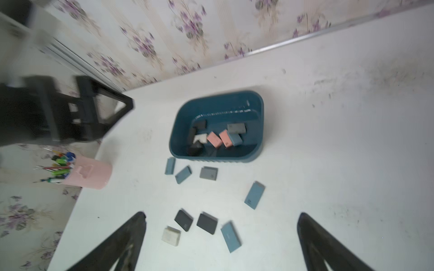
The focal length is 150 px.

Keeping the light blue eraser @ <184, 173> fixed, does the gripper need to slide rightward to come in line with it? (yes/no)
No.

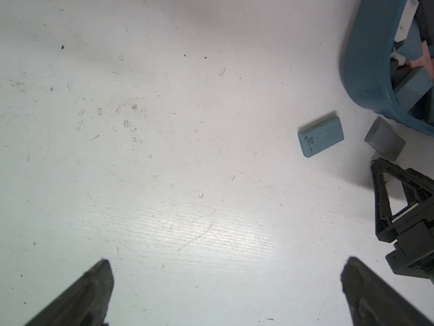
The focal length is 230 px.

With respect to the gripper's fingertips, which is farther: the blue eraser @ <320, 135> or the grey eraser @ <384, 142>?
The grey eraser.

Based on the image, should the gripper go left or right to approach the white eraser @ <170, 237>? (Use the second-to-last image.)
Left.

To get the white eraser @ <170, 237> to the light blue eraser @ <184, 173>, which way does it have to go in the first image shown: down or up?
Up.

